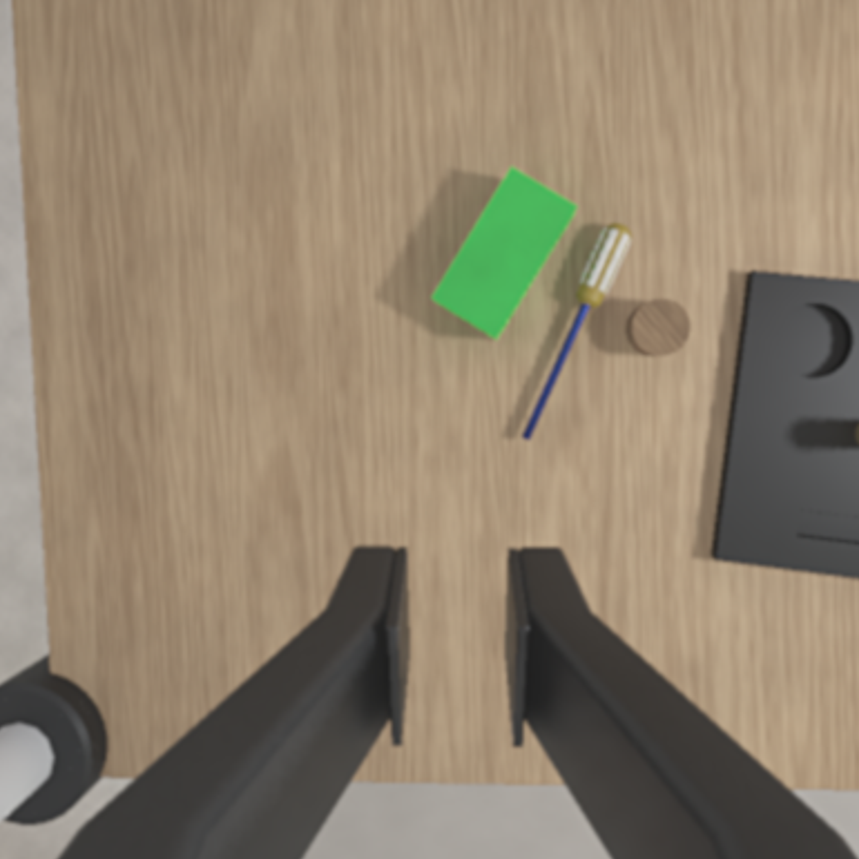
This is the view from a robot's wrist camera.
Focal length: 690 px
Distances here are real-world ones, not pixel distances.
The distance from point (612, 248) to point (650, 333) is 5.2 cm.
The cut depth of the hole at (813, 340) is 0.9 cm.
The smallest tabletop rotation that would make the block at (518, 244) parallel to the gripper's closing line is 58 deg.
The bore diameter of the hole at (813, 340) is 4.2 cm.
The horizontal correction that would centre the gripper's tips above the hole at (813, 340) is 18.5 cm.
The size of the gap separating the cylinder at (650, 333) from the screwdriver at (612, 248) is 1.8 cm.
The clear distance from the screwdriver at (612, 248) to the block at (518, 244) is 1.9 cm.
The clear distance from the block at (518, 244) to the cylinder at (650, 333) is 5.8 cm.
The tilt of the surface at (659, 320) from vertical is 90 deg.
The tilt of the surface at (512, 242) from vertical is 90 deg.
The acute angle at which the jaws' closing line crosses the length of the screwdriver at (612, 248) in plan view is 66 deg.
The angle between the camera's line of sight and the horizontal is 82 deg.
